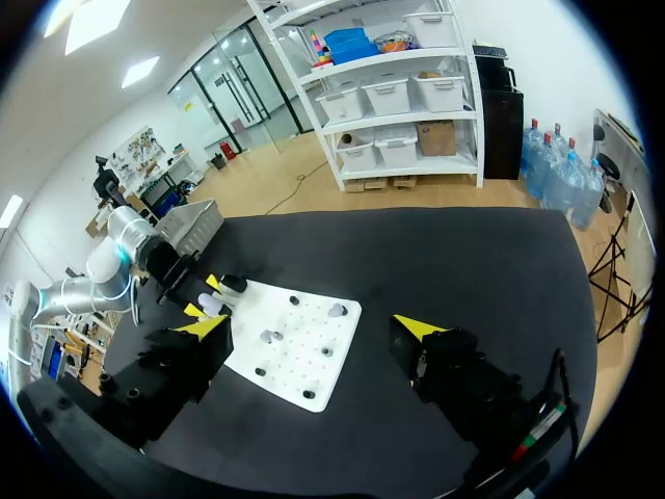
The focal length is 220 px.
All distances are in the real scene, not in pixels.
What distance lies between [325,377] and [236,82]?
4251 mm

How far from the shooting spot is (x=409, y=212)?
0.367 metres

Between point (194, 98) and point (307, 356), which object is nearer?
point (307, 356)

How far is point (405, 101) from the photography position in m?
1.085

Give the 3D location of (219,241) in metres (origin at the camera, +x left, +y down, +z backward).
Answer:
(0.267, -0.002, -0.552)

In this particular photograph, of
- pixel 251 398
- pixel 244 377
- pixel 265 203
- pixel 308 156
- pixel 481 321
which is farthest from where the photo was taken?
pixel 308 156

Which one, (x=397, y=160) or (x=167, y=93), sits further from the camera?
(x=167, y=93)

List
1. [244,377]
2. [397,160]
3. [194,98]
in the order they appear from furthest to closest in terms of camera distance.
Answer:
[194,98]
[397,160]
[244,377]

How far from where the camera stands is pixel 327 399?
21.3 cm

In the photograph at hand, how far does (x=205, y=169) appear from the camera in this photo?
4.177m

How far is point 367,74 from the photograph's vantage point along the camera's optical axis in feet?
4.467

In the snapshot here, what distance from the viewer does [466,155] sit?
4.345 ft

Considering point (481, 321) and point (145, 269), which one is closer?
point (481, 321)

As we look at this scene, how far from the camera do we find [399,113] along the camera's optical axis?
117.0 cm

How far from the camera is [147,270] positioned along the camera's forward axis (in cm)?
30.3

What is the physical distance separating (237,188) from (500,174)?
3011 mm

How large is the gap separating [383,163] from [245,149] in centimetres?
340.3

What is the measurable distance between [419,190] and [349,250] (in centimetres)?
139.0

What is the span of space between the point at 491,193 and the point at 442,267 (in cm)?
145.8

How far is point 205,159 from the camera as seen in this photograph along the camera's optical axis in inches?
161.79

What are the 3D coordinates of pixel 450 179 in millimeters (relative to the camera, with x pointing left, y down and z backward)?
(-1027, -492, -1447)

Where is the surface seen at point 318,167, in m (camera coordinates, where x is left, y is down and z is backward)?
(0.004, -0.816, -2.319)

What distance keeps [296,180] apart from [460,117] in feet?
5.701
